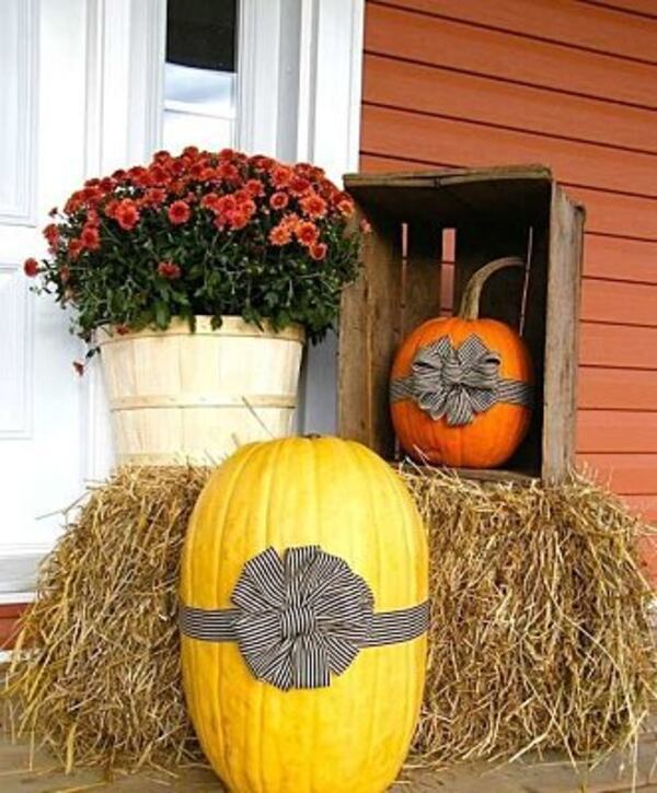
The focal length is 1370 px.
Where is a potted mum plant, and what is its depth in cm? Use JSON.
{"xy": [202, 294], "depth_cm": 198.9}
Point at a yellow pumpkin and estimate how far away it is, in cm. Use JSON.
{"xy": [370, 684], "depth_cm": 168.2}
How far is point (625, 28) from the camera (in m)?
2.76
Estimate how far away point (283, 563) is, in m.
1.67
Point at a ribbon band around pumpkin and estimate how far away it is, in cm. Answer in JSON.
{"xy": [301, 618], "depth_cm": 165.7}
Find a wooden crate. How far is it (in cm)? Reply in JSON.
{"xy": [507, 294], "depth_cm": 231.7}
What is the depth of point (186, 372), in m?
2.00
